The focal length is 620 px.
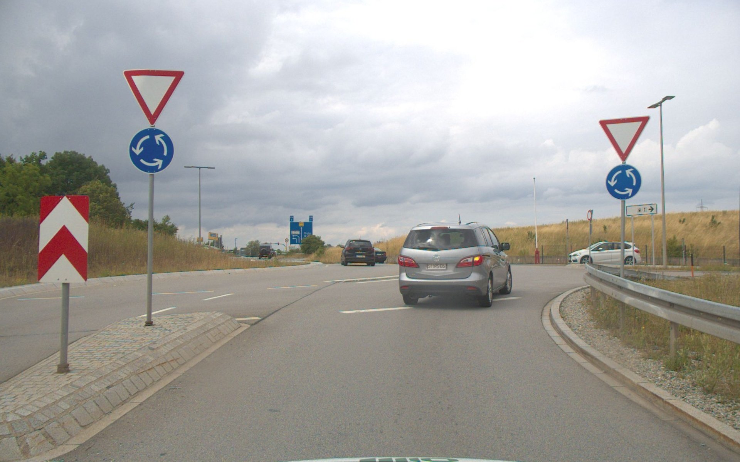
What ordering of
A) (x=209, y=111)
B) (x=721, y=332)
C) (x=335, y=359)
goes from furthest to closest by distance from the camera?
1. (x=209, y=111)
2. (x=335, y=359)
3. (x=721, y=332)

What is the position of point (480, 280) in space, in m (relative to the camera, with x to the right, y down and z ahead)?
(1.87, 0.91, 11.18)

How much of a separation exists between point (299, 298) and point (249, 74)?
6239 mm

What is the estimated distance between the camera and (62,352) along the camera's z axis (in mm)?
7696

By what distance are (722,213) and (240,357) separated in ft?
226

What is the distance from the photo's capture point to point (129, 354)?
6.32 m

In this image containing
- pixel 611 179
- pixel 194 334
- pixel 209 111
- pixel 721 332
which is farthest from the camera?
pixel 611 179

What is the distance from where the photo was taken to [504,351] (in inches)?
303

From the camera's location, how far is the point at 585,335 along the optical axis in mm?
8421

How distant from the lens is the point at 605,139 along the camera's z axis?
11131 millimetres

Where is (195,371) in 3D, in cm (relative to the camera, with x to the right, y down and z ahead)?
(-190, 145, 656)

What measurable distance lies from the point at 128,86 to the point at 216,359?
149 inches

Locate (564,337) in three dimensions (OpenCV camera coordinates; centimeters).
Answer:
(259, 145, 854)

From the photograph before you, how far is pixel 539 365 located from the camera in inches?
273

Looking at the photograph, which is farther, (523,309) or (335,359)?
(523,309)

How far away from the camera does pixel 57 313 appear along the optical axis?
37.7ft

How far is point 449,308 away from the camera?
11.5m

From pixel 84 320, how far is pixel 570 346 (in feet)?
25.9

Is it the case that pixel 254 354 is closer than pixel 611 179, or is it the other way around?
pixel 254 354

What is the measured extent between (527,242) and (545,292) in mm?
40667

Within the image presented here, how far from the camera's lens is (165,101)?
8.28 meters

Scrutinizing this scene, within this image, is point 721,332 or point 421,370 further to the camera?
point 421,370

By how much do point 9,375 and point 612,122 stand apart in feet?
31.2
